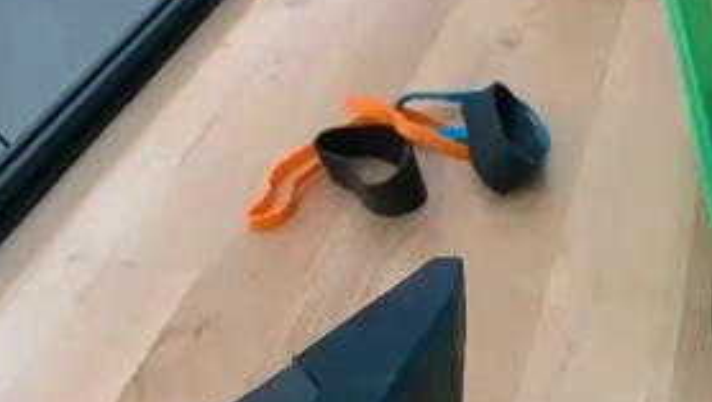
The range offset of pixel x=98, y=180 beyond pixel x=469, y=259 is five inches.
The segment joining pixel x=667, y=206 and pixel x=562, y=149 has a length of two inches.
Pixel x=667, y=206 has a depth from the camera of eleven inches.
